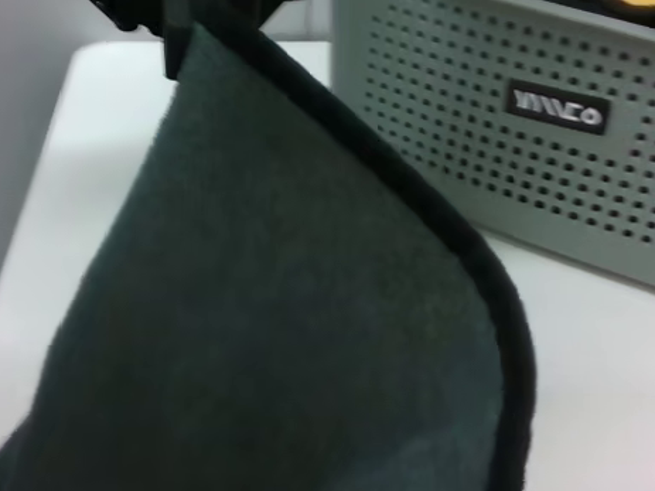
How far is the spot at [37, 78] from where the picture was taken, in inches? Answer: 29.8 in
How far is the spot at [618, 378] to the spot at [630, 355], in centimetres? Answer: 2.0 cm
